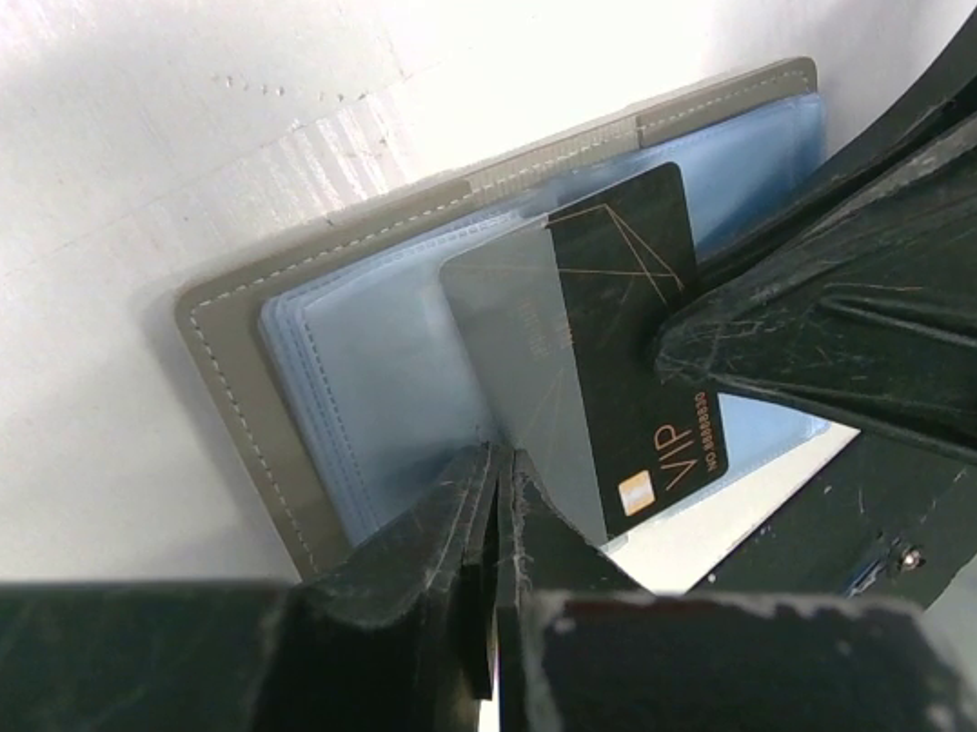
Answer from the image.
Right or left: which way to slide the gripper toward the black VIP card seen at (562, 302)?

Right

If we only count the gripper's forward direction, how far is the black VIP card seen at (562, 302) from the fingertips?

Roughly 0.022 meters

